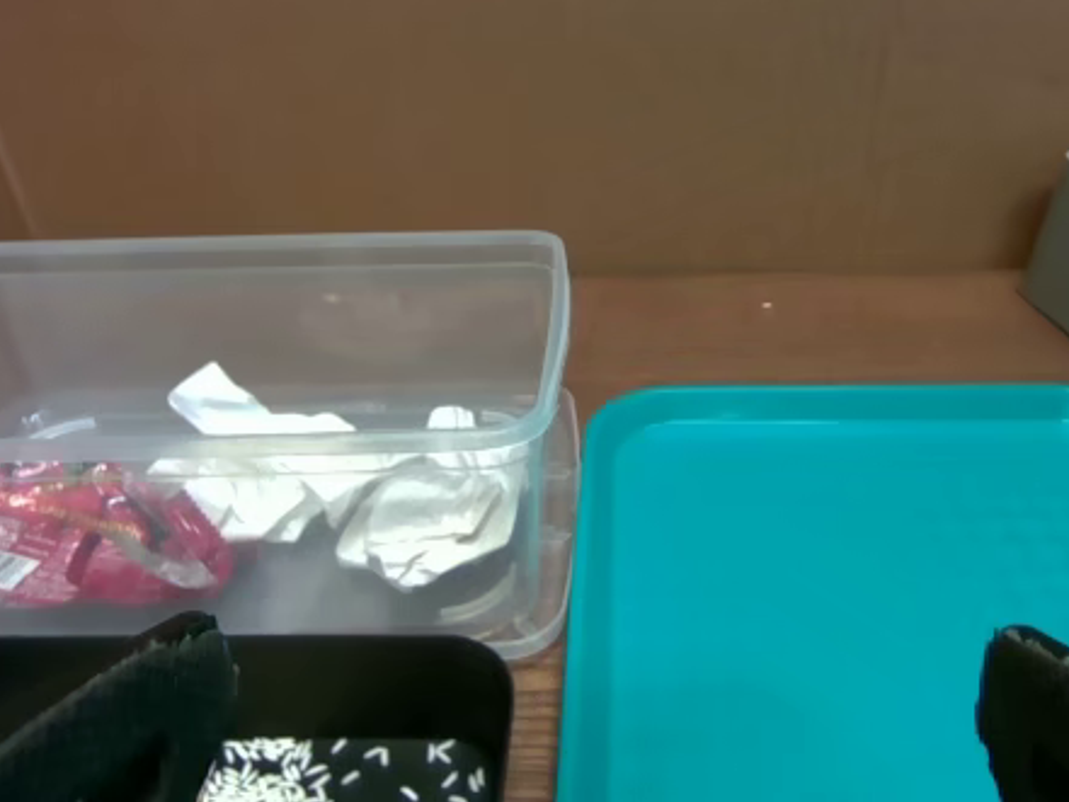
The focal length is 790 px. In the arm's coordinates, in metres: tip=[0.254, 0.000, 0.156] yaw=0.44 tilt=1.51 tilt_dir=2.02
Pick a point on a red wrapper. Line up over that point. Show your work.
Red wrapper: at (54, 534)
Where the gripper would land: below the image
Error right in the image ≈ -0.196 m
Error up in the image ≈ 0.143 m
Image right, in the arm's axes = (cos(yaw), sin(yaw)) = (cos(0.44), sin(0.44)) = (0.905, 0.426)
Image up, in the arm's axes = (-sin(yaw), cos(yaw)) = (-0.426, 0.905)
Move = error right × image right + error up × image up = -0.196 × (0.905, 0.426) + 0.143 × (-0.426, 0.905) = (-0.238, 0.046) m
Target = tip + move = (0.254, 0.000) + (-0.238, 0.046) = (0.016, 0.046) m
Distance to move = √((-0.238)² + 0.046²) = 0.242 m
Lined up already (within 0.02 m)? 0.242 ≥ 0.02, so no
